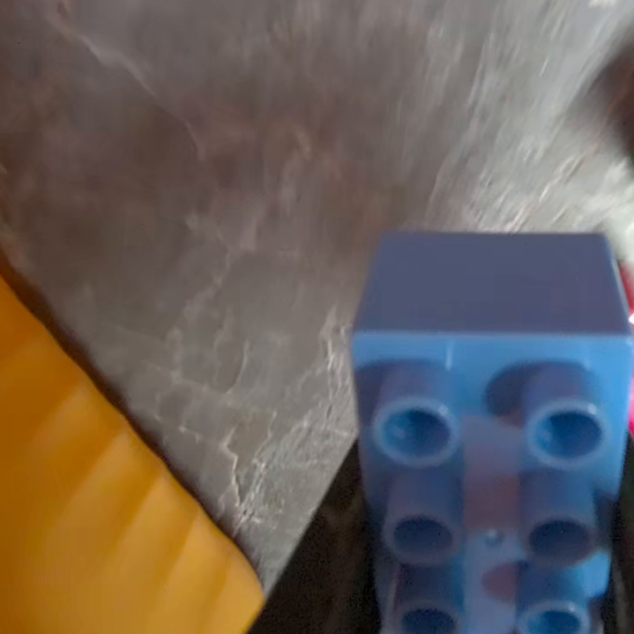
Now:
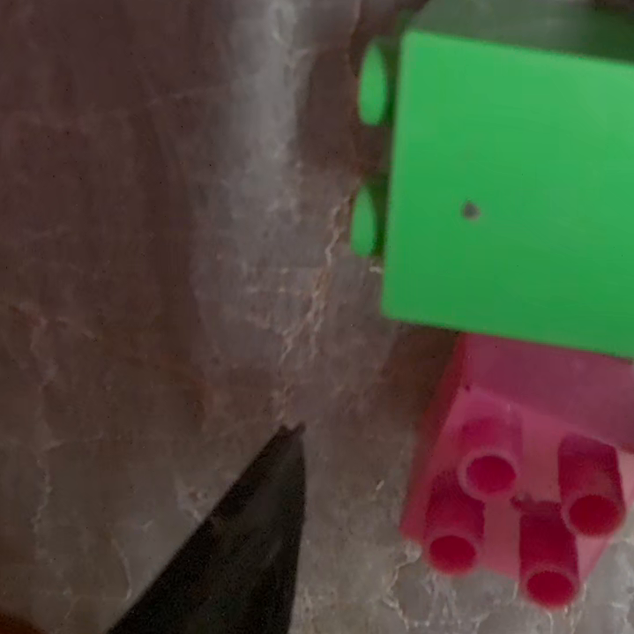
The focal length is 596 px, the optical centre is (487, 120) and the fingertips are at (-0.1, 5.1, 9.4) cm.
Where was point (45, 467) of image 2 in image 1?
[229, 263]
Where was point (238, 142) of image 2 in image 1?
[531, 90]
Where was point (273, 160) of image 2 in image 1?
[547, 111]
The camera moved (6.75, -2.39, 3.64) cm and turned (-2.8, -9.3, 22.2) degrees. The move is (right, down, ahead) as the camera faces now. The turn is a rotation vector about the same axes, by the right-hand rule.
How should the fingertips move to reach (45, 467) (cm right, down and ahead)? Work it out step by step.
In image 1: (229, 263)
Lens distortion: small
Corrected for the turn = (229, 263) rotated by (2.8, 9.3, -22.2) degrees = (400, 291)
Disparity in x = 400 - 45 = 355 px
Pixels from centre = 400 - 487 = -87 px
Depth = (focal length × move right - pixels from centre × move ahead) / disparity = (596 × 6.75 - (-87) × 3.64) / 355 = (4023 - (-316.68)) / 355 = 4339.68 / 355 = 12.2 cm
Right of the camera ≈ -9.1 cm
Down from the camera ≈ 6.7 cm
Offset = (right, down, depth) - fingertips = (-9.1, 6.7, 12.2) - (-0.1, 5.1, 9.4) = (-9.0, 1.6, 2.8) cm
Between the fingers? no
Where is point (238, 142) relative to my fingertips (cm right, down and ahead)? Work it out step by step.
In image 1: (531, 90)
Lens distortion: small
Corrected for the turn = (531, 90) rotated by (2.8, 9.3, -22.2) degrees = (607, 27)
Disparity in x = 607 - 238 = 369 px
Pixels from centre = 607 - 487 = 120 px
Depth = (focal length × move right - pixels from centre × move ahead) / disparity = (596 × 6.75 - 120 × 3.64) / 369 = (4023 - 436.8) / 369 = 3586.2 / 369 = 9.7 cm
Right of the camera = (x - centre x) × depth / focal length = (238 - 487) × 9.7 / 596 = -4.1 cm
Down from the camera = (y - centre y) × depth / focal length = (142 - 120) × 9.7 / 596 = 0.4 cm
Offset = (right, down, depth) - fingertips = (-4.1, 0.4, 9.7) - (-0.1, 5.1, 9.4) = (-4.0, -4.7, 0.3) cm
Between the fingers? no
